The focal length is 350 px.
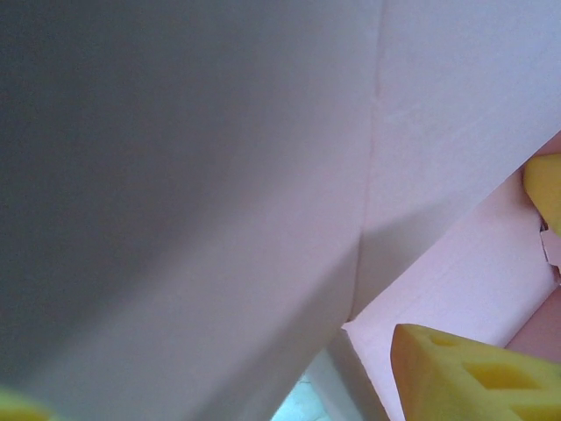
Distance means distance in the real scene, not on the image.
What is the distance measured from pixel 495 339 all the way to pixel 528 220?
66 mm

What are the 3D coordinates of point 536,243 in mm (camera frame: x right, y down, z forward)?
(145, 18, 188)

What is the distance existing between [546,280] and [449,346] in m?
0.17

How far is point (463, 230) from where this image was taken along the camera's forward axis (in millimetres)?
160

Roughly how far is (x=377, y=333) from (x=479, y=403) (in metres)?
0.08

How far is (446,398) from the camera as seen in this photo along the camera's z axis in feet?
0.21

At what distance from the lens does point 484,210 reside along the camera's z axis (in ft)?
0.54

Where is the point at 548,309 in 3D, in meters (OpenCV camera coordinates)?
(0.155, 0.055, 0.193)

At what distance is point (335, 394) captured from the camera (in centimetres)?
12.4

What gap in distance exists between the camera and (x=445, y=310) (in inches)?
6.12

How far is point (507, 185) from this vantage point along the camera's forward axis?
6.72 inches

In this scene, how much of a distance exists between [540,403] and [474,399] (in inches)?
0.44

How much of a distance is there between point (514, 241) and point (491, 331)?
0.161 feet

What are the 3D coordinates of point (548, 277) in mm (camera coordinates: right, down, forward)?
(157, 38, 196)

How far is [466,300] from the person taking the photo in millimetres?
163

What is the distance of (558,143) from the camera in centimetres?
15.9

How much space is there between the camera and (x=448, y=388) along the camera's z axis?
0.06 meters
